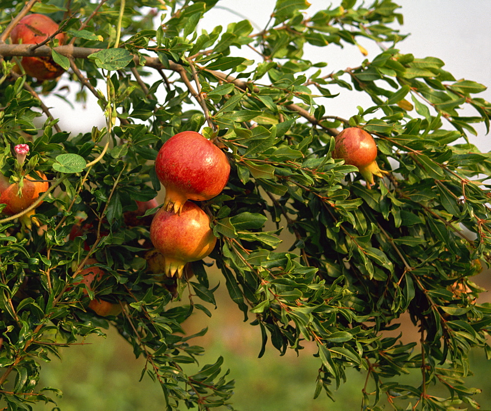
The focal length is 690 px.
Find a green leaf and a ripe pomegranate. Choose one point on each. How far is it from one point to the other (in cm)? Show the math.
Green leaf: at (112, 58), depth ≈ 83.3 cm
Ripe pomegranate: at (190, 169), depth ≈ 76.3 cm
Difference in the image plane ≈ 17.1 cm
Depth difference = 83.3 - 76.3 = 7.0 cm
Straight-line distance = √(difference in the image plane² + depth difference²) = √(17.1² + 7.0²) = 18.5 cm
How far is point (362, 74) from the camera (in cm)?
100.9
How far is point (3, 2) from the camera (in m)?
1.064
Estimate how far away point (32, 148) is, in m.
0.821
